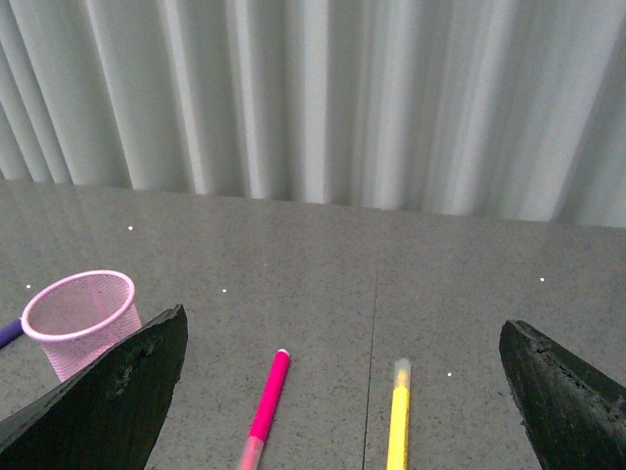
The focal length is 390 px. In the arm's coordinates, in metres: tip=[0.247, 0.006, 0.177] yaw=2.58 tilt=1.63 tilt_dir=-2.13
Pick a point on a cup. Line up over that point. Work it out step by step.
Cup: pixel (83, 313)
Going straight down, the gripper lands: below the image
Offset right in the image ≈ -0.239 m
Offset up in the image ≈ 0.226 m
Image right, in the arm's axes = (cos(yaw), sin(yaw)) = (cos(2.58), sin(2.58)) = (-0.846, 0.533)
Image up, in the arm's axes = (-sin(yaw), cos(yaw)) = (-0.533, -0.846)
Move = offset right × image right + offset up × image up = -0.239 × (-0.846, 0.533) + 0.226 × (-0.533, -0.846) = (0.082, -0.319) m
New position = tip + move = (0.247, 0.006) + (0.082, -0.319) = (0.329, -0.313) m
Length of the move = √(0.082² + (-0.319)²) = 0.329 m
Lined up before the move (within 0.02 m)? 0.329 ≥ 0.02, so no
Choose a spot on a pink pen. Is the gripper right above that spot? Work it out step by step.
Pink pen: pixel (261, 423)
Going straight down, the gripper lands: below the image
Offset right in the image ≈ -0.059 m
Offset up in the image ≈ 0.146 m
Image right, in the arm's axes = (cos(yaw), sin(yaw)) = (cos(2.58), sin(2.58)) = (-0.846, 0.533)
Image up, in the arm's axes = (-sin(yaw), cos(yaw)) = (-0.533, -0.846)
Move = offset right × image right + offset up × image up = -0.059 × (-0.846, 0.533) + 0.146 × (-0.533, -0.846) = (-0.028, -0.155) m
New position = tip + move = (0.247, 0.006) + (-0.028, -0.155) = (0.219, -0.149) m
Length of the move = √((-0.028)² + (-0.155)²) = 0.158 m
Lined up (within 0.02 m)? 0.158 ≥ 0.02, so no
